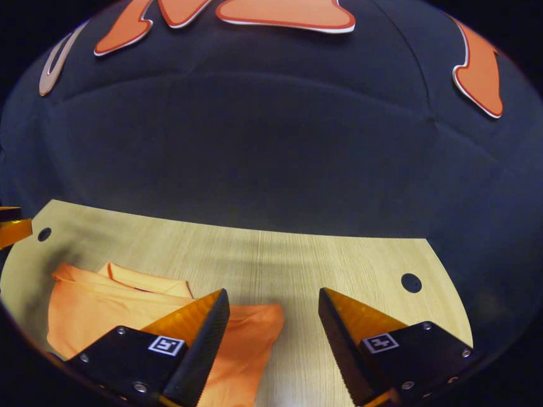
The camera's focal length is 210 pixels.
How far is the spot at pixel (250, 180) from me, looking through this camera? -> About 0.299 metres.
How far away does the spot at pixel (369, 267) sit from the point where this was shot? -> About 0.325 metres.
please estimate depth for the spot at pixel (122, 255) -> About 0.276 metres.
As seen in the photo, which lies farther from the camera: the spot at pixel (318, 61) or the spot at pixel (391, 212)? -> The spot at pixel (391, 212).
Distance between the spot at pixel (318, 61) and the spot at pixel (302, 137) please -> About 0.115 metres.
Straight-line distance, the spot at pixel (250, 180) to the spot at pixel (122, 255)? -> About 0.275 metres.
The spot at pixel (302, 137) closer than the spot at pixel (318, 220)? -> Yes.
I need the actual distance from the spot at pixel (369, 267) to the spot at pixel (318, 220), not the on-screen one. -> About 0.141 metres.
